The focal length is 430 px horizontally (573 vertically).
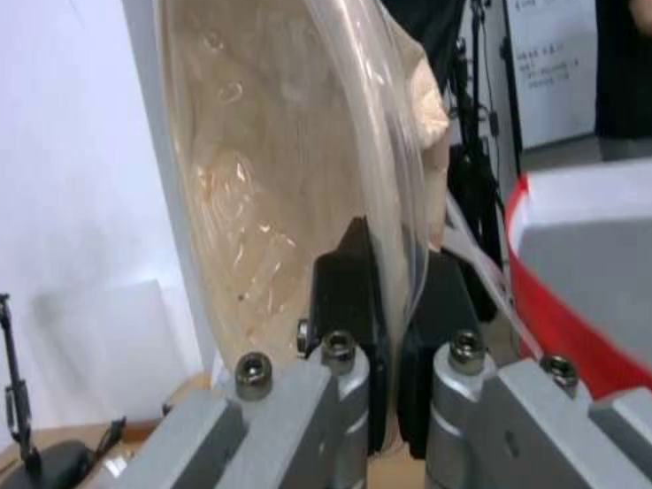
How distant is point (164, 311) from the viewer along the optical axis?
780 mm

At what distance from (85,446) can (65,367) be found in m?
0.166

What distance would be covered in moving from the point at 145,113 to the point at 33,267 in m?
0.377

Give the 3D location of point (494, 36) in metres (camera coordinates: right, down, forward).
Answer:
(0.919, -0.848, 2.265)

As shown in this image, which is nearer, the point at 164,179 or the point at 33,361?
the point at 164,179

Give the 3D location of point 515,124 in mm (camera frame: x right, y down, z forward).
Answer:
(978, -466, 2161)

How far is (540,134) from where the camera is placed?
2193 mm

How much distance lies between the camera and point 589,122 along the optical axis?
83.32 inches

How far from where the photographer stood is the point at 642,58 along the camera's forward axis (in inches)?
49.25

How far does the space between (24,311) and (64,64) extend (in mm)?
414

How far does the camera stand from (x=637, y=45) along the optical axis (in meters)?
1.249

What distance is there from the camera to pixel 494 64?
90.92 inches

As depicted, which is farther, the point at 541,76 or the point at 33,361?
the point at 541,76

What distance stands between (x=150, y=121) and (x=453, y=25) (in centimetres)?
86.4

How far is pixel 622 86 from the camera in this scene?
1315 millimetres

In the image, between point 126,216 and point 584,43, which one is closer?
point 126,216

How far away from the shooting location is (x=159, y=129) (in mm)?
782

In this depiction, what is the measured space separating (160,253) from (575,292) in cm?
69.5

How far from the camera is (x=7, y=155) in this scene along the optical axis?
853 mm

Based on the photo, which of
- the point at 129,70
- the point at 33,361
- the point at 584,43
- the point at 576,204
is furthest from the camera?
the point at 584,43

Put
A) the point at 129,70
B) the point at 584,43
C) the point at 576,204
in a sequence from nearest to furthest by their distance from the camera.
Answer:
the point at 576,204 < the point at 129,70 < the point at 584,43

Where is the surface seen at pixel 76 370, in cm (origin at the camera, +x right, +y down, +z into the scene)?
(-52.2, 19.7, 91.6)

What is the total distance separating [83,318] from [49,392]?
17.9 cm
